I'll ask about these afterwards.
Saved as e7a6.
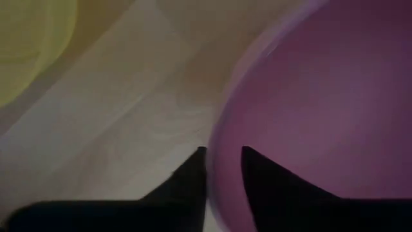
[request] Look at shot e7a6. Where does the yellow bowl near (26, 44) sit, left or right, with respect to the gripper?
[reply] Left.
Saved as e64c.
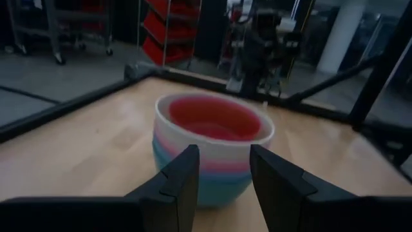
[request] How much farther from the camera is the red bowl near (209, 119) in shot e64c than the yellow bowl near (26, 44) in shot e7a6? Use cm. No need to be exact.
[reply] 20 centimetres.
